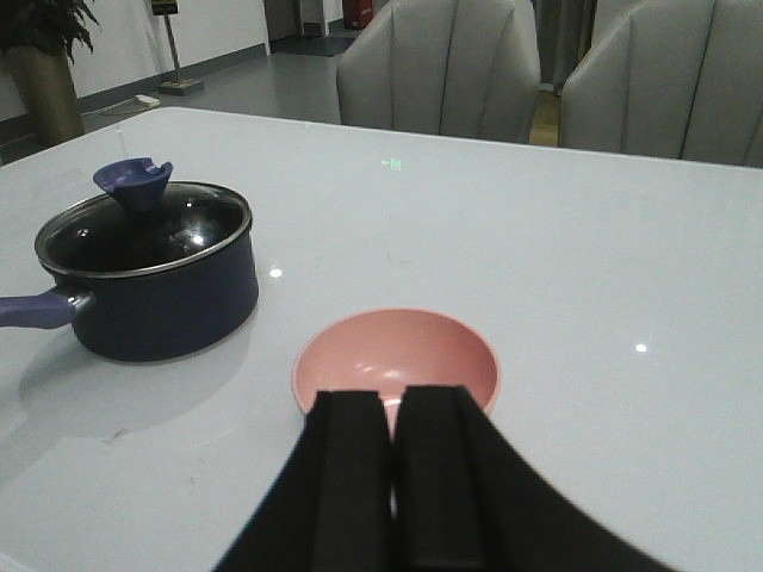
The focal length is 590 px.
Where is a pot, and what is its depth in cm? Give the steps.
Position in the image: (149, 261)
Endpoints: (111, 357), (169, 163)
Apparent size = sqrt((169 - 111)**2 + (357 - 163)**2) = 202 px
True size ~ 16.4 cm
Distance = focal length * true size / apparent size = 590 * 16.4 / 202 = 47.9 cm
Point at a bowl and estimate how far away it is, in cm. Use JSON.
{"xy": [385, 350], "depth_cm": 44.0}
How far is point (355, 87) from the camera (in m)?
1.41
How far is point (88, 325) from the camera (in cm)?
46.3
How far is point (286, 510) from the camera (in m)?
0.07
